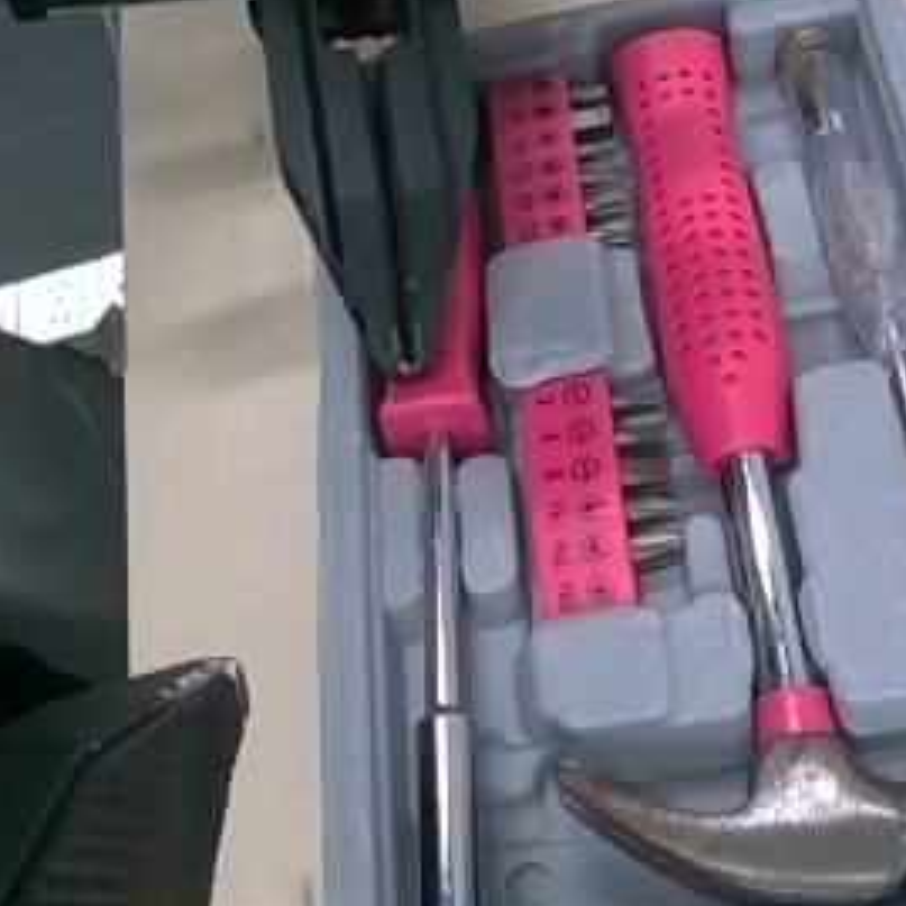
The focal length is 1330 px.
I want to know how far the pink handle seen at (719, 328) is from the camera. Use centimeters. 23.2 centimeters
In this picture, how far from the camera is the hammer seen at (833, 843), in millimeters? 190 millimeters
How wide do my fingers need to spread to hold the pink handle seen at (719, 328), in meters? 0.020 meters
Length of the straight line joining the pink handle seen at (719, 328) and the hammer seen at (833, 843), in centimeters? 9.2 centimeters
